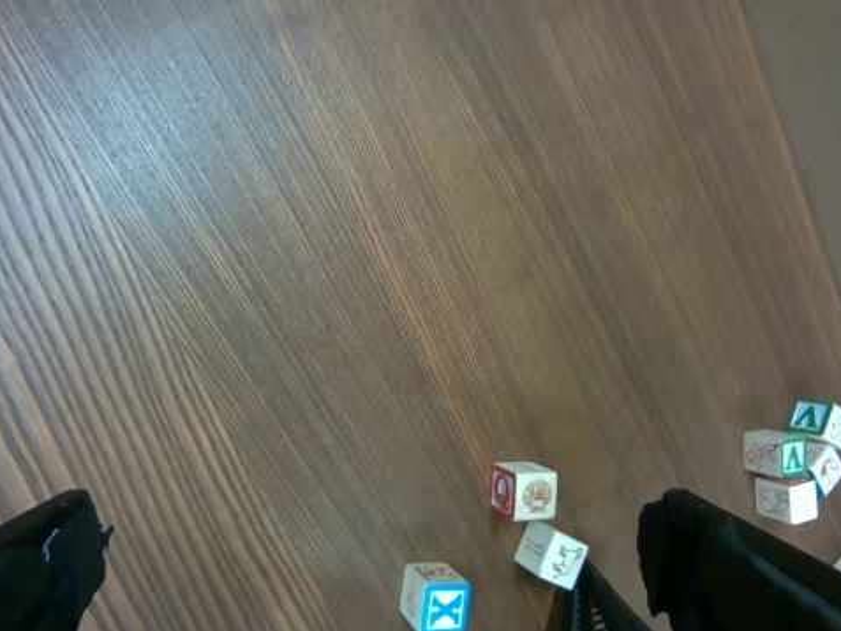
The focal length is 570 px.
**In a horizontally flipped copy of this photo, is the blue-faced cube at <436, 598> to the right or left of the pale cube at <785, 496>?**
right

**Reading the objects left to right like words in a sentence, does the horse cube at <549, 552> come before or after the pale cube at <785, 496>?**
before

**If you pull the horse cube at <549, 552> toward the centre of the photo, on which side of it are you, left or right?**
left

